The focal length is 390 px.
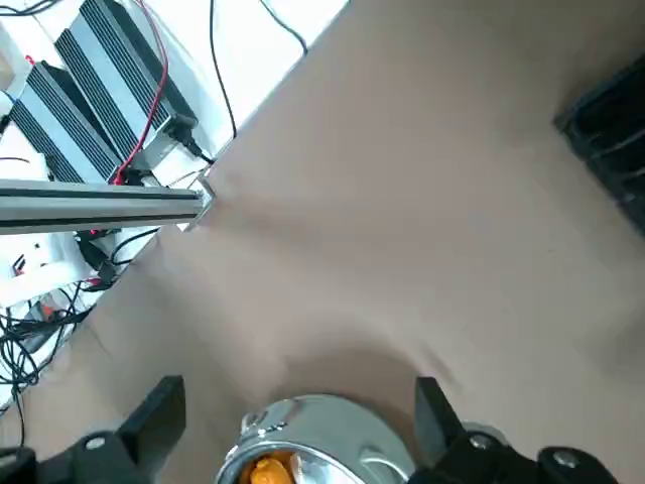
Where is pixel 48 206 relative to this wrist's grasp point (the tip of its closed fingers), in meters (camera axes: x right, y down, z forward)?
(-0.236, -0.088, 0.189)

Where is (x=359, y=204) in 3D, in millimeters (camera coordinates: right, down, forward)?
(46, -52, 510)

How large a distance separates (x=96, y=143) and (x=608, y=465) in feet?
2.634

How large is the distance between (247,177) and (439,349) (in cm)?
35.2

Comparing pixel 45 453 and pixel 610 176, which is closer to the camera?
pixel 610 176

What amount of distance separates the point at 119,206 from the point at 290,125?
0.794 feet

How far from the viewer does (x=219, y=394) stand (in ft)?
2.028

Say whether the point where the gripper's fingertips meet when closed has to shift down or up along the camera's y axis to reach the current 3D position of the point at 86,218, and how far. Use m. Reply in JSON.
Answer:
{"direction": "up", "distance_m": 0.080}

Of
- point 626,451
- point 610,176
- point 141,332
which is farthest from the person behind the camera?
point 141,332

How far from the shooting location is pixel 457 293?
47.8 cm

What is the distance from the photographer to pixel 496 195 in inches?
17.79

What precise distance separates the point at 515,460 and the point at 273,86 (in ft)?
1.753

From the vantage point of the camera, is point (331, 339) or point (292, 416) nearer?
point (292, 416)

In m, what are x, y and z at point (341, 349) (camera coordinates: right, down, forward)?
(0.024, 0.146, 0.538)

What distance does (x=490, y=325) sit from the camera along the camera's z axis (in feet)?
1.533

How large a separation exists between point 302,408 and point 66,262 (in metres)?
0.480

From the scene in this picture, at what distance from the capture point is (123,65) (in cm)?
56.1

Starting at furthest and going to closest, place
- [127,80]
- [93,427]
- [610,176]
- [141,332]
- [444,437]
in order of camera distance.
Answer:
1. [93,427]
2. [141,332]
3. [127,80]
4. [610,176]
5. [444,437]

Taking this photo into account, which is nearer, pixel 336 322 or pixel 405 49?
pixel 405 49

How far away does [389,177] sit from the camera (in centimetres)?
49.3

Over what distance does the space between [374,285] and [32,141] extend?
61.3 cm

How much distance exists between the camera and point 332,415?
0.479m

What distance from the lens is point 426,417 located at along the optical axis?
120 mm

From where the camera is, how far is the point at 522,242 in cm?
44.7

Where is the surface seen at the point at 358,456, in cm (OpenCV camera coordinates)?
(3.7, 23.1, 42.2)

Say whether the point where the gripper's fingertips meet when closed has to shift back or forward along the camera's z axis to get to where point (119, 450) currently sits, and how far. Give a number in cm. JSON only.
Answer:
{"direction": "back", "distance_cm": 6.3}

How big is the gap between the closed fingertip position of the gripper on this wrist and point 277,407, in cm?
38.9
